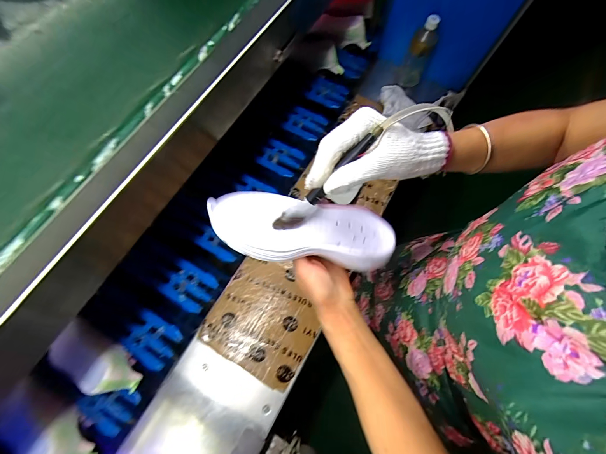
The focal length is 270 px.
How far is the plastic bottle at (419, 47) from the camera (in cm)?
65.7
